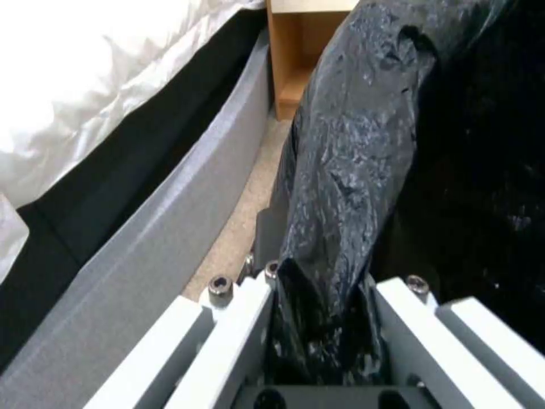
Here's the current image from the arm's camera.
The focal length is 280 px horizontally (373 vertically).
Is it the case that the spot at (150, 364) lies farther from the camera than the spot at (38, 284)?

No

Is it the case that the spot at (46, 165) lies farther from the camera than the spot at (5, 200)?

Yes

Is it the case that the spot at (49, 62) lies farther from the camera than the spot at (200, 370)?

Yes

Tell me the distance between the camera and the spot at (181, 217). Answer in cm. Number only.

57.0

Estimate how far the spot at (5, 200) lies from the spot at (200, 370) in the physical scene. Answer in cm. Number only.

34.4

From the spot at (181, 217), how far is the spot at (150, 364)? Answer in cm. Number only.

53.1

